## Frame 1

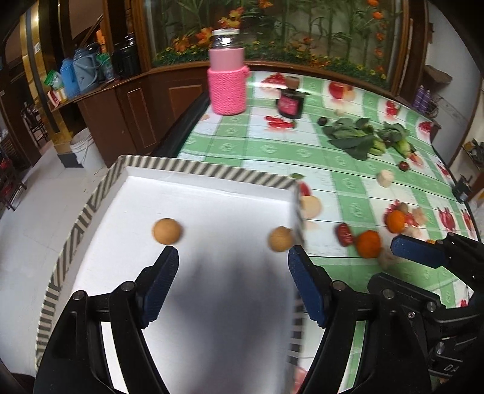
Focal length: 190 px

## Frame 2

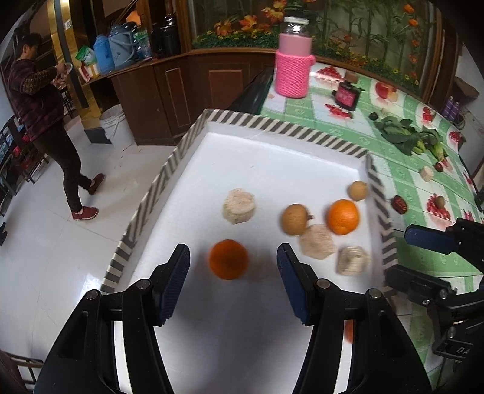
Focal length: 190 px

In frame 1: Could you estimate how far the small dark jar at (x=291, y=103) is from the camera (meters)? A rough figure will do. 0.34 m
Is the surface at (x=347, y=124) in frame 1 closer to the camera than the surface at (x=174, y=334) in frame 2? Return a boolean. false
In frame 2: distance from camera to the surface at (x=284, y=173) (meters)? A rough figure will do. 0.20 m
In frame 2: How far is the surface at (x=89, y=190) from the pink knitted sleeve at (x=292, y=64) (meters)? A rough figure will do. 1.60 m
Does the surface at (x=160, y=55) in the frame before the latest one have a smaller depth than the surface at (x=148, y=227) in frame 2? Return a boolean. false
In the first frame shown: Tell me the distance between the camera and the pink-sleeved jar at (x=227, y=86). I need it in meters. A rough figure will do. 0.31 m
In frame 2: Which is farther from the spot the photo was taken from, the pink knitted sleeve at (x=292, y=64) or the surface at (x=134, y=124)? the surface at (x=134, y=124)
